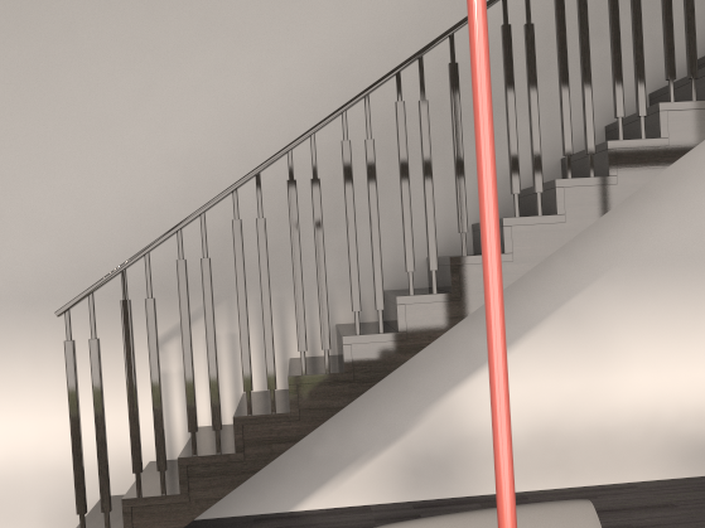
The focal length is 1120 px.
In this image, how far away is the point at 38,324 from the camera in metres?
6.37

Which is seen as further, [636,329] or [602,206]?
[636,329]

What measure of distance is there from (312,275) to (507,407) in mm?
5541

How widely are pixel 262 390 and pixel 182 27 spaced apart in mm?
2101

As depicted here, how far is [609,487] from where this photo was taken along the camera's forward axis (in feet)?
21.2

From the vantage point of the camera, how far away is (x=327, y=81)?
21.1ft

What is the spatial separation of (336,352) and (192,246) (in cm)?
101

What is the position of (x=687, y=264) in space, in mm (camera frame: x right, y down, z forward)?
(1997, -1, 6542)

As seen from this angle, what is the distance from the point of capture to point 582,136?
651 centimetres

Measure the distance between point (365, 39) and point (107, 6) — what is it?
1.44m

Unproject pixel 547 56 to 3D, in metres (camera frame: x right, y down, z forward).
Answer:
(1.14, -1.22, 6.50)

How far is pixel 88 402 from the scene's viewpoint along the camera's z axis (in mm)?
6383

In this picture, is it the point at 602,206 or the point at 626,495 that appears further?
the point at 626,495

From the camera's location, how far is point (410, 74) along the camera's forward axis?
6.46 metres

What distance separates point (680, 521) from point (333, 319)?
2.21 metres

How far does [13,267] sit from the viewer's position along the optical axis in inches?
250

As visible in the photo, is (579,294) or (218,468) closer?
(218,468)

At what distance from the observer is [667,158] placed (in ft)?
18.1

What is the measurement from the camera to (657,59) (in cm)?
652

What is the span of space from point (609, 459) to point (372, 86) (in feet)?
8.85

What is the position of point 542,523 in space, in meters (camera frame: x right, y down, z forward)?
(0.53, 0.72, 3.06)
